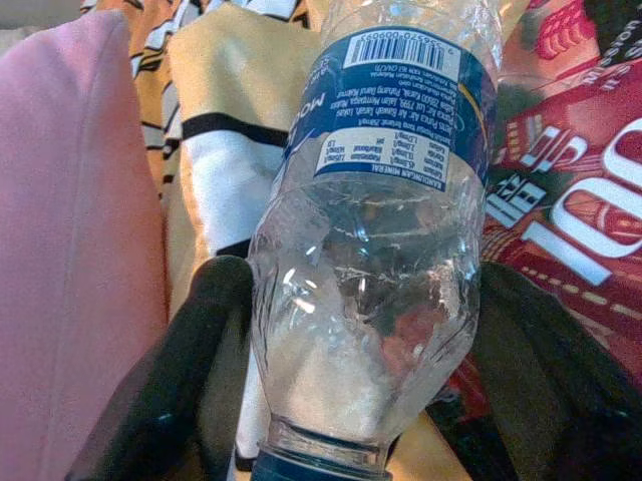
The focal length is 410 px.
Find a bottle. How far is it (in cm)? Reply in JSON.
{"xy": [370, 251], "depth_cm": 8.7}
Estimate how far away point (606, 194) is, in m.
0.101
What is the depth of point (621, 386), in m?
0.061
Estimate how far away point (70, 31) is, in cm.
18.1
